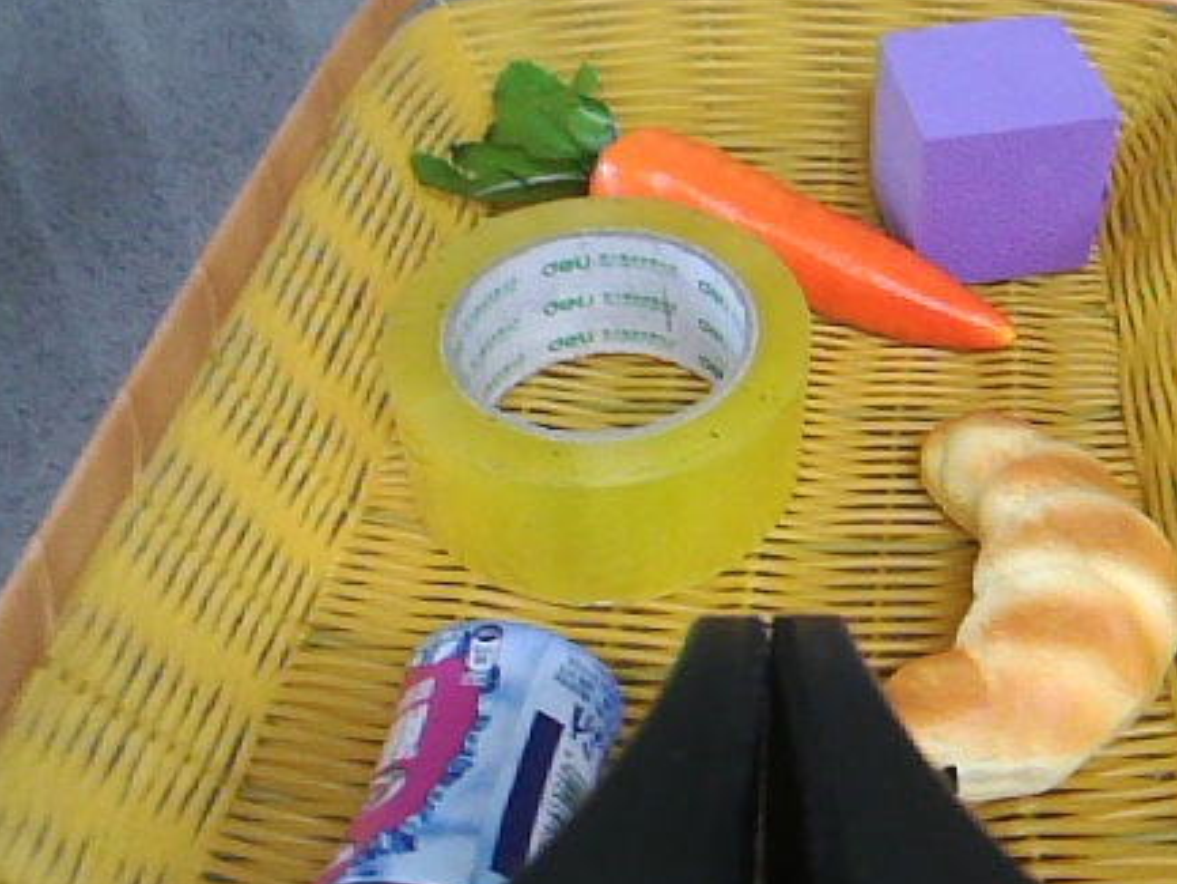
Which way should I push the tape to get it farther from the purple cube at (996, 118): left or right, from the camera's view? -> Left.
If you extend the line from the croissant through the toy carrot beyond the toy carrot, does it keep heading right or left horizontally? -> Left.
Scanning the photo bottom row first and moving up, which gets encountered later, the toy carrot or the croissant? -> The toy carrot.
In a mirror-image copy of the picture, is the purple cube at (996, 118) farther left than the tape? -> Yes.
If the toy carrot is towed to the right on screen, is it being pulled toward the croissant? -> Yes.
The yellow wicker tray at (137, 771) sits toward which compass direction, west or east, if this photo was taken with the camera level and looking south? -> East.
